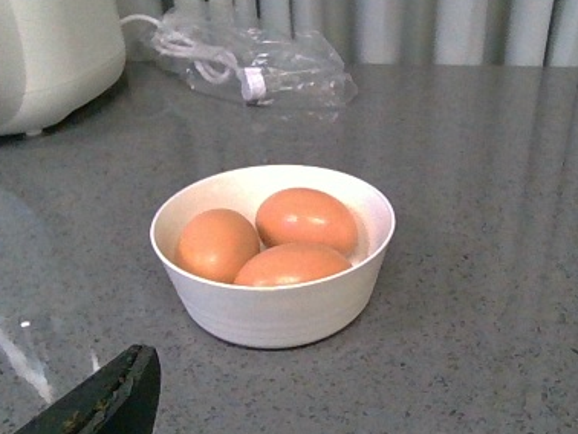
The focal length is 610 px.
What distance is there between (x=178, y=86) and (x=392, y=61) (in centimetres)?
25.2

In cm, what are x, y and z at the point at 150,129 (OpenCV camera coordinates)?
(-11.8, -7.6, 54.0)

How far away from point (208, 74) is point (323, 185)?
0.321m

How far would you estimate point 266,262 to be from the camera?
276 millimetres

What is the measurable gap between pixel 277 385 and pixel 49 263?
170mm

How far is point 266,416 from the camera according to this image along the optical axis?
25.3 centimetres

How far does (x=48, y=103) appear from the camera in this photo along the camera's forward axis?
1.667ft

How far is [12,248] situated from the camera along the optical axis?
37.9 cm

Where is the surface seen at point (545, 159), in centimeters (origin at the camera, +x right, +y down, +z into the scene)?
(20.0, -4.5, 46.0)

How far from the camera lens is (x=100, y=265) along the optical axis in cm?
35.9

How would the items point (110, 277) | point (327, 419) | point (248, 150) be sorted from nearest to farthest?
point (327, 419)
point (110, 277)
point (248, 150)

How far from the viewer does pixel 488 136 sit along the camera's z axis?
50.5 centimetres

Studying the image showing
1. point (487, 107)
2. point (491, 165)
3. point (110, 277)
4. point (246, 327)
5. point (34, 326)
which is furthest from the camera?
point (487, 107)

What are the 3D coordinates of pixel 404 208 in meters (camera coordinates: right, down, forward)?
(0.077, -0.006, 0.401)

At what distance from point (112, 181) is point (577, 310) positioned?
0.325 m

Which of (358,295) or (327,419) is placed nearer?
(327,419)

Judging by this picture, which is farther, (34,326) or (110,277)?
(110,277)

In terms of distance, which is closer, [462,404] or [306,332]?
[462,404]

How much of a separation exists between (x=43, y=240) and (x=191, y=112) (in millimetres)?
228

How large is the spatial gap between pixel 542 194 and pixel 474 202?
0.050 metres

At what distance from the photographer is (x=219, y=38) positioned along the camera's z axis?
62.4 cm

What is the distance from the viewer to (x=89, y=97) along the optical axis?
0.554 metres

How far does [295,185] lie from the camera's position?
34.7cm
